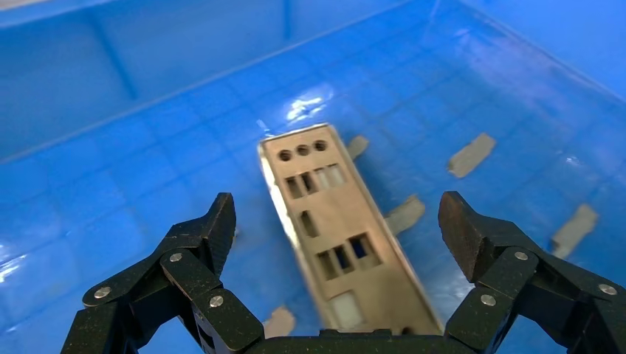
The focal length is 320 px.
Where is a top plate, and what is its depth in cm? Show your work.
Location: (332, 213)
Edges: (299, 263), (384, 219)
Size in the image = √((384 - 299)² + (263 - 219)²) = 96 px
Actual size ≈ 4.8 cm
Depth = focal length × actual size / size in the image = 320 × 4.8 / 96 = 16.0 cm
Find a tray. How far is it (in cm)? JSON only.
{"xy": [111, 110], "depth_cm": 20.1}
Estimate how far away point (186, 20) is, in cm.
19.1
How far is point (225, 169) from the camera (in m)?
0.19
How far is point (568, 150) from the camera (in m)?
0.21
